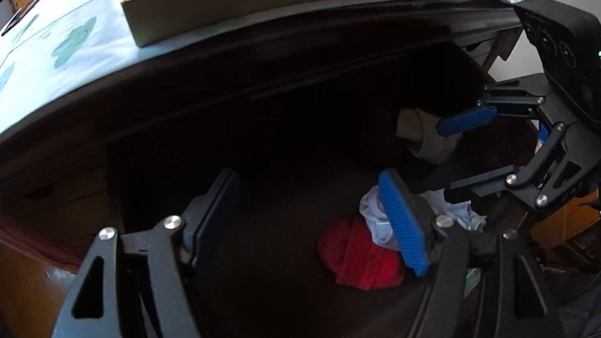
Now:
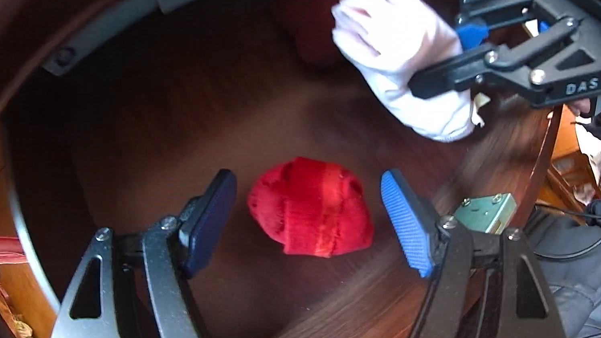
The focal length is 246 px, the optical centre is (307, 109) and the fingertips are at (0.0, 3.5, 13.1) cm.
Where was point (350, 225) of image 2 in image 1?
[388, 263]
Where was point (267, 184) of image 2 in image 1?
[334, 230]
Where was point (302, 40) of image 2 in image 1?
[364, 141]
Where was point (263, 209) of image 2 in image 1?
[330, 246]
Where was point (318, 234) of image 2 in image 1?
[365, 268]
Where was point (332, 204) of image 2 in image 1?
[378, 246]
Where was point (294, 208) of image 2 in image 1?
[352, 247]
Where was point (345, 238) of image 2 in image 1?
[383, 274]
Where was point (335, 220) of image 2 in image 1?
[378, 259]
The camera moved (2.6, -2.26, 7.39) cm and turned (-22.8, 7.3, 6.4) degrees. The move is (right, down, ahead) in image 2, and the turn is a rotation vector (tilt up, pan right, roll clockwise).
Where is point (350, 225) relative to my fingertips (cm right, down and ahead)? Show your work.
In image 1: (388, 263)
Lens distortion: too large to triangulate
Estimated depth: about 12.9 cm
Right of the camera: about 2.5 cm
Down from the camera: about 6.7 cm
Offset = (right, down, depth) - fingertips = (2.5, 6.7, 12.9) - (0.0, 3.5, 13.1) = (2.5, 3.2, -0.2) cm
Between the fingers? no
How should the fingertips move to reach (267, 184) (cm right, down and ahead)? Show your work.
In image 1: (334, 230)
Lens distortion: too large to triangulate
Estimated depth: about 13.6 cm
Right of the camera: about -2.3 cm
Down from the camera: about 4.3 cm
Offset = (right, down, depth) - fingertips = (-2.3, 4.3, 13.6) - (0.0, 3.5, 13.1) = (-2.3, 0.8, 0.5) cm
Between the fingers? maybe
